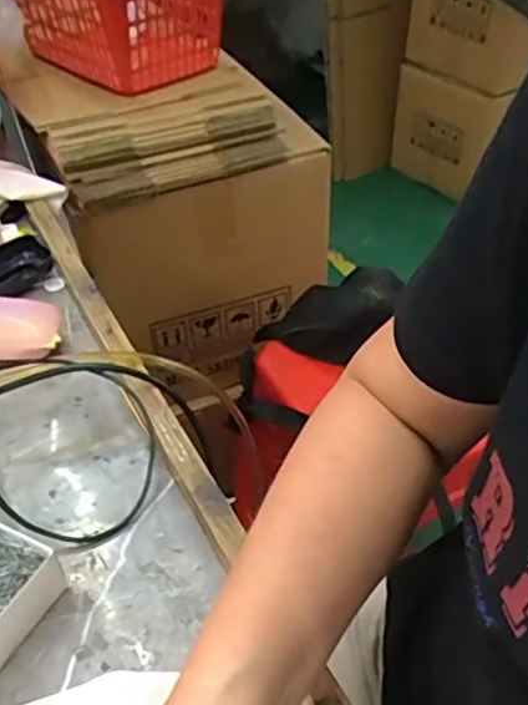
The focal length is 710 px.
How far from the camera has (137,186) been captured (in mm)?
778

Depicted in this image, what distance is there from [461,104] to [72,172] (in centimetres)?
137.4

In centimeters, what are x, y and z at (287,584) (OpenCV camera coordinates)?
(1.0, 10.1, 30.0)

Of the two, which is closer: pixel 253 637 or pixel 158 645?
pixel 253 637

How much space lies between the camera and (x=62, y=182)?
77.5 centimetres

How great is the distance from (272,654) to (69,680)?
0.175 meters

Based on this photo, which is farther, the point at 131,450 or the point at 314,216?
the point at 314,216

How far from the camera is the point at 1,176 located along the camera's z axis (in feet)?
2.322

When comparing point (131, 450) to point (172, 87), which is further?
point (172, 87)

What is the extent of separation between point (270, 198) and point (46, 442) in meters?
0.450

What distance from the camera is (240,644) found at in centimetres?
27.5

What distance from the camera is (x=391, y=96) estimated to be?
2.163m

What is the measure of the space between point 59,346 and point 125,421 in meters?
0.092

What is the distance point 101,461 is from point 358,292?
1.273 feet

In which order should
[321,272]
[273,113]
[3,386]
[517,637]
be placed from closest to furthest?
[517,637] → [3,386] → [273,113] → [321,272]

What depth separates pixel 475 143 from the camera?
1868 millimetres

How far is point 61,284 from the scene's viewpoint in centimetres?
67.5

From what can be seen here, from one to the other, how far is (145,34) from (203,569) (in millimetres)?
587

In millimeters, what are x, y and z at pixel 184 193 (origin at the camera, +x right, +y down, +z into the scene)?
(-88, -175, 813)

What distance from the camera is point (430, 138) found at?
192.9 cm

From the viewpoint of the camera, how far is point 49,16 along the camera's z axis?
35.46 inches

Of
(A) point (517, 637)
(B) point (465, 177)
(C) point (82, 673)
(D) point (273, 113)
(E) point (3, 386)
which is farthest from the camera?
(B) point (465, 177)

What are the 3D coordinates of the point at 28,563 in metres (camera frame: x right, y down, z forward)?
(-0.139, 0.124, 0.408)
